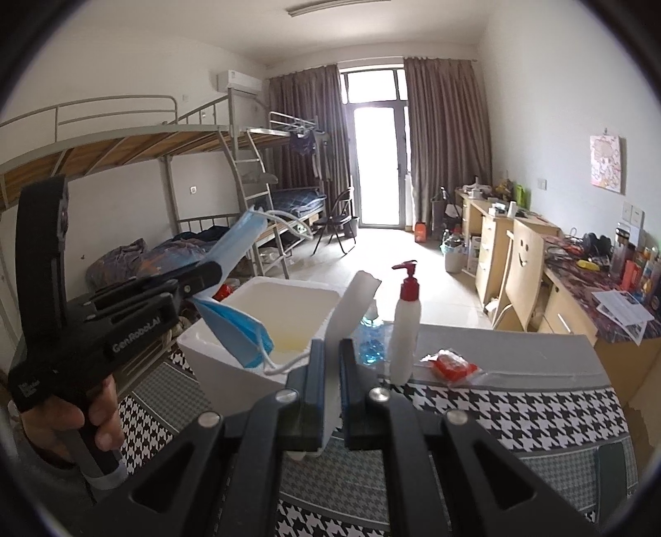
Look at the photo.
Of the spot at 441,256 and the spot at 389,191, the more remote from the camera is the spot at 389,191.
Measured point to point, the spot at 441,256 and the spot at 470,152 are 1.68 m apart.
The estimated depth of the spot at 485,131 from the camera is 2.60 m.
